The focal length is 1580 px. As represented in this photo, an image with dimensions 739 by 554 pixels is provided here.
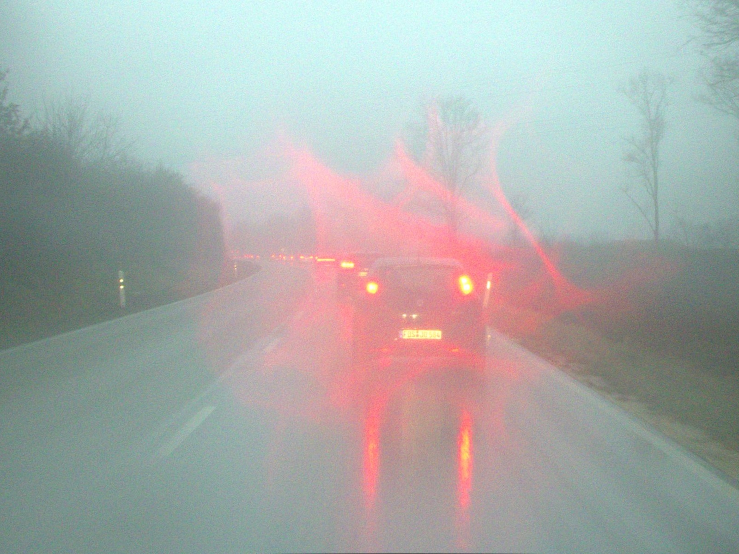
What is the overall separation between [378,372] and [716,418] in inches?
204

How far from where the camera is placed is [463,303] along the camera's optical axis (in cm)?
1865

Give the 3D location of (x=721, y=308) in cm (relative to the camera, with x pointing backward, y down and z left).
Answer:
(-3472, 68, -775)

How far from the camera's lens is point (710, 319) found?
35278 mm

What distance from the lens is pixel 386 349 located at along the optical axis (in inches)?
735

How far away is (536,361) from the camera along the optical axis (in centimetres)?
1845

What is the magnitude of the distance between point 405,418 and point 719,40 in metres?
15.2

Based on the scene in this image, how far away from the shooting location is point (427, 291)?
61.1 ft

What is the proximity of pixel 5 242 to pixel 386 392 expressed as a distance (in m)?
26.1

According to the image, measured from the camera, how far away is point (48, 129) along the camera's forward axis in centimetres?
5126

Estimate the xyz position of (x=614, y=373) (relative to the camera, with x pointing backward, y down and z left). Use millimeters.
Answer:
(-19376, 1178, -3007)

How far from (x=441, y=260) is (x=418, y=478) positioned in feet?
8.46

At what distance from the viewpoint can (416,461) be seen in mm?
18629

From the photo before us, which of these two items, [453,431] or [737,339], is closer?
[453,431]

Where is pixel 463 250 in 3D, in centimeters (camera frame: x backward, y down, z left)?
(-1880, -32, -113)

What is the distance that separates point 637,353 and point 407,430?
21.3ft

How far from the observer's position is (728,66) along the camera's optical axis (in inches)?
1224

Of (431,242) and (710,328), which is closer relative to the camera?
(431,242)

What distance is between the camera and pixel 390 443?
18.6 m

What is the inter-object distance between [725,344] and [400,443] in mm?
13932

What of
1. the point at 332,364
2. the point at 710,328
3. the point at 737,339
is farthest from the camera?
the point at 710,328

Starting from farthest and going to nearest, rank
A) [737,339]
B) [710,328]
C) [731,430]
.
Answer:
1. [710,328]
2. [737,339]
3. [731,430]

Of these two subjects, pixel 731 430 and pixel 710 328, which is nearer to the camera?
pixel 731 430
